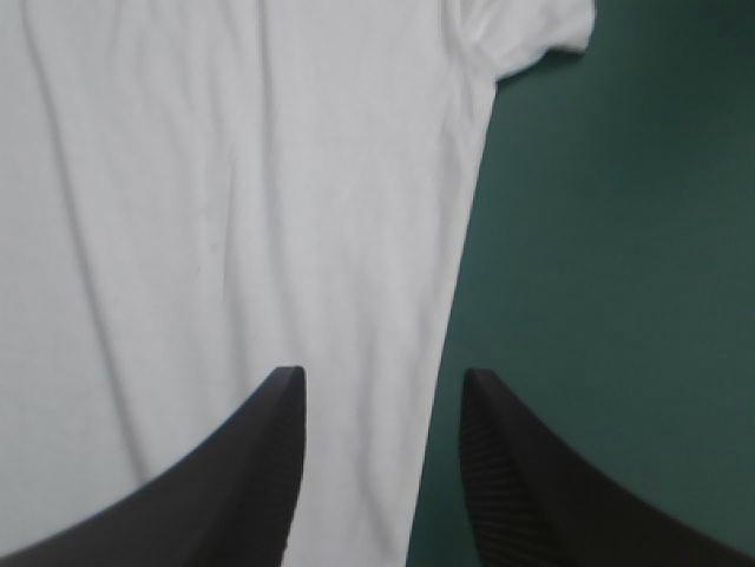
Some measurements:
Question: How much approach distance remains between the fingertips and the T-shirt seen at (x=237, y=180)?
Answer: About 9.6 inches.

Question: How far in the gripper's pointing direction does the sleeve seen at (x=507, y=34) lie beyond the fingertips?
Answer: About 11.5 inches.

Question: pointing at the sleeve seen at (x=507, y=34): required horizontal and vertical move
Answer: Right by 3.2 inches, up by 2.9 inches.

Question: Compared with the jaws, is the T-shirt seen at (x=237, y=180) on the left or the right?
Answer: Left.

